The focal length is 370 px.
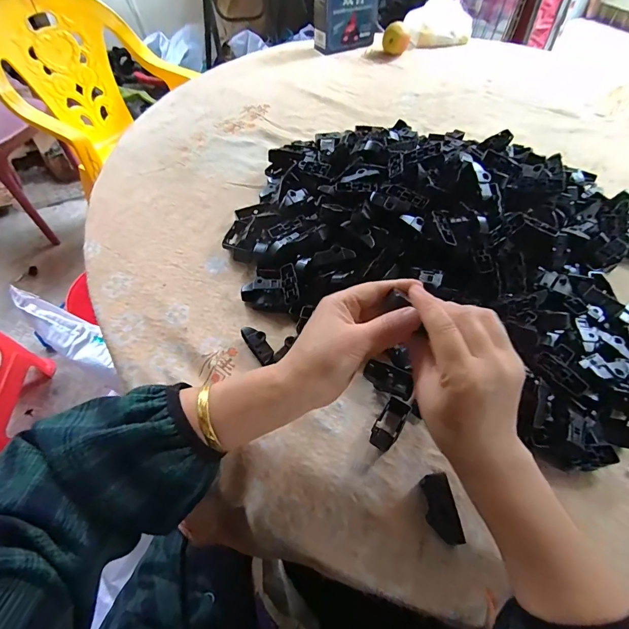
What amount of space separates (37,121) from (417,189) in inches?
48.79

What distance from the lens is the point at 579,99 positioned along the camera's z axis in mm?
771

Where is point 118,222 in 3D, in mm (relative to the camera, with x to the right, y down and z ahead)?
(-261, -123, 496)

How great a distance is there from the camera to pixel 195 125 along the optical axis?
0.649 metres

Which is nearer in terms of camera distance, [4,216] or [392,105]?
[392,105]

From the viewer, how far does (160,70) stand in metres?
1.491

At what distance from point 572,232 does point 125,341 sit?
0.511 metres

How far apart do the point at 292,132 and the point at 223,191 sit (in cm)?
20.0

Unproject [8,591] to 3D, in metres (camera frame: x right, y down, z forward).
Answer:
(-0.162, 0.147, 0.197)

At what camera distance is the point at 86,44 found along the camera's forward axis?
53.28 inches

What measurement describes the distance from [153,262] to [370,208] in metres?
0.266

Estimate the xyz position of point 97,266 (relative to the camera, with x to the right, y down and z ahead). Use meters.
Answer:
(-0.259, -0.057, 0.444)

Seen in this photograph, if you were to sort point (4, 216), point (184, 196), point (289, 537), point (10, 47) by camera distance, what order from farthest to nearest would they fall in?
1. point (4, 216)
2. point (10, 47)
3. point (184, 196)
4. point (289, 537)

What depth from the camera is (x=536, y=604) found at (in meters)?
0.228

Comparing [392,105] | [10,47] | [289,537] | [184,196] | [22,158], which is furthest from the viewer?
[22,158]

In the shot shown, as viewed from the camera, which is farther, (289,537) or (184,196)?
(184,196)

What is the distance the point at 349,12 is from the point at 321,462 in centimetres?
96.2

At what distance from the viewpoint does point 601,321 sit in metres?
0.403

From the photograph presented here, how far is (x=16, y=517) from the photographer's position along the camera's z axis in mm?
218

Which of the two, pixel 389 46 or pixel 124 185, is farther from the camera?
pixel 389 46

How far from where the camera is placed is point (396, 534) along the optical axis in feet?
0.958

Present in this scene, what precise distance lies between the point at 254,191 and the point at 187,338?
25.3 centimetres

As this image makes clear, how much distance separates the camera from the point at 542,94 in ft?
2.557
